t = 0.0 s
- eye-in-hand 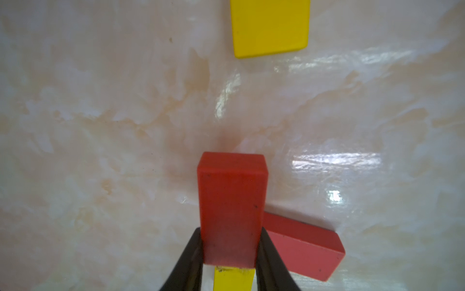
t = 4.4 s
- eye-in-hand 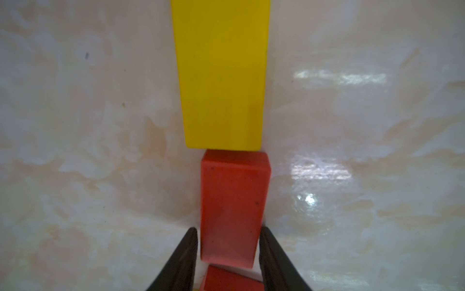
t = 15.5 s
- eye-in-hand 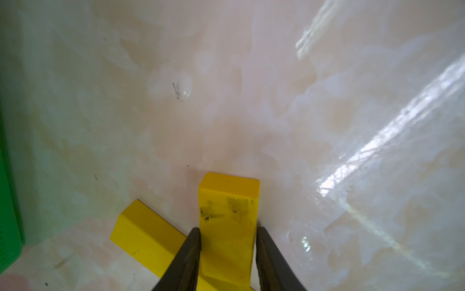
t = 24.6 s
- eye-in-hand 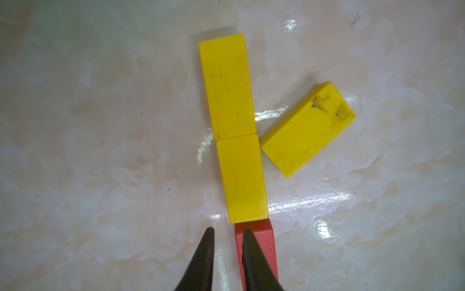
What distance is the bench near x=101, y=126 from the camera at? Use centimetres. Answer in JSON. {"answer_cm": 13.0}
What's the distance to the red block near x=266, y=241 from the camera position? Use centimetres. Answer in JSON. {"answer_cm": 12.2}
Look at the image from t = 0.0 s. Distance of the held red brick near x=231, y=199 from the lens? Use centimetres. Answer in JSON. {"answer_cm": 7.2}
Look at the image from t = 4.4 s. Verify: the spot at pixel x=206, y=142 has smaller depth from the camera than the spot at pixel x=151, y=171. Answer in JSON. {"answer": true}
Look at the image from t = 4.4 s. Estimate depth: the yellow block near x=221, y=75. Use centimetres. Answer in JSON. {"answer_cm": 5.4}
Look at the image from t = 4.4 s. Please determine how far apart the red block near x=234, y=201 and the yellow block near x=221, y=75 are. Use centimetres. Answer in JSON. {"answer_cm": 5.0}
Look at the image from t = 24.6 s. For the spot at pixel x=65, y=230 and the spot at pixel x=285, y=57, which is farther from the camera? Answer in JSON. {"answer": "spot at pixel x=65, y=230"}
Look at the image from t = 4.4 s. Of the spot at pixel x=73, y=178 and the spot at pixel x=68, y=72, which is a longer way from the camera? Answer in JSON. {"answer": "spot at pixel x=73, y=178"}
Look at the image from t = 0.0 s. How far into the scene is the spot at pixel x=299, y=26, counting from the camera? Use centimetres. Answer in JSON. {"answer_cm": 6.2}
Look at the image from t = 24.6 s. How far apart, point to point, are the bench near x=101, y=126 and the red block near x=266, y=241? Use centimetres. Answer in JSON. {"answer_cm": 15.5}
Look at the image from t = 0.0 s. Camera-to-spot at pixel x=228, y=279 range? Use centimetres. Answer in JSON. {"answer_cm": 12.8}
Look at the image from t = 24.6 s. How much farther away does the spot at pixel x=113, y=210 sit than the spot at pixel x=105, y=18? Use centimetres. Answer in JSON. {"answer_cm": 2.0}
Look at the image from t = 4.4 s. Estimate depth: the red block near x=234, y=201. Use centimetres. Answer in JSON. {"answer_cm": 7.4}
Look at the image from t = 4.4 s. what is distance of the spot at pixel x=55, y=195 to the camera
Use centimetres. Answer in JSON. {"answer_cm": 10.4}
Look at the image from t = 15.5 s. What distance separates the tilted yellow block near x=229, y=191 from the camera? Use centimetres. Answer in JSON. {"answer_cm": 7.9}
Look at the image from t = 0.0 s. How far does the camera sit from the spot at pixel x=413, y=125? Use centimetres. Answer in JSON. {"answer_cm": 8.3}
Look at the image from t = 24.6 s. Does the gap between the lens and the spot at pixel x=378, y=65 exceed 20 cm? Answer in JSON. {"answer": false}
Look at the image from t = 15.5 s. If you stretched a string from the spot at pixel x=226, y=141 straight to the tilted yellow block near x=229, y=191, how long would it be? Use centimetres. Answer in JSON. {"answer_cm": 2.4}
